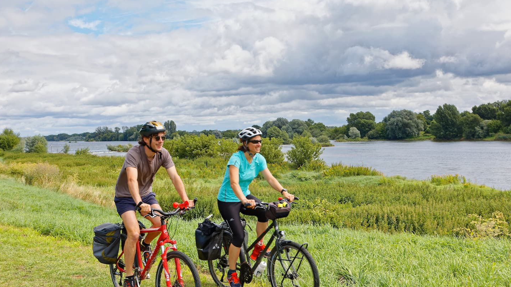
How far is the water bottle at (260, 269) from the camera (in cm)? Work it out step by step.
Edge pixels: (265, 261), (255, 276)
Actual span ~ 21.9 cm
Apparent span = sqrt((265 - 255)**2 + (276 - 261)**2) = 18 px
Focal length ~ 390 px
Distance from the camera = focal length * actual span / apparent span = 390 * 21.9 / 18 = 474.5 cm
